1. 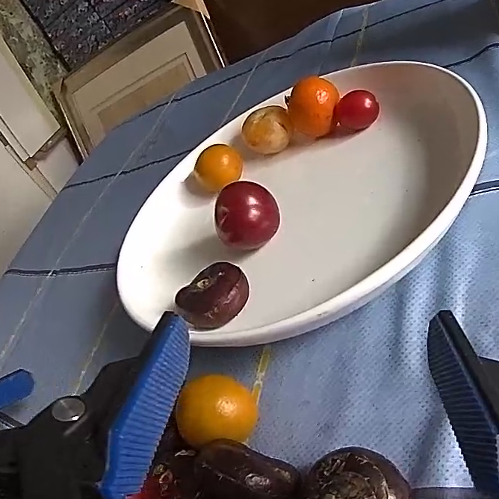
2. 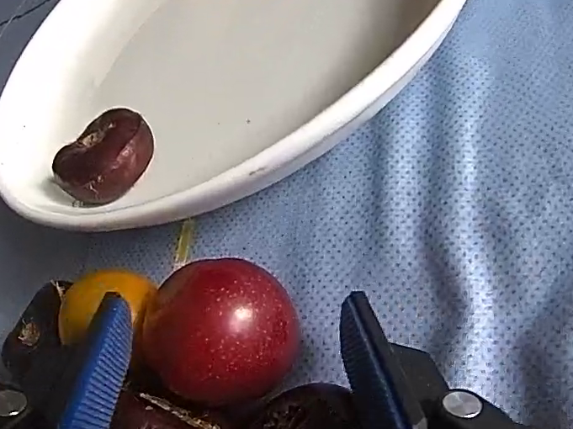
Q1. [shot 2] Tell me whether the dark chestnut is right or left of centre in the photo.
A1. left

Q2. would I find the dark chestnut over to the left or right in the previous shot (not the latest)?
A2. right

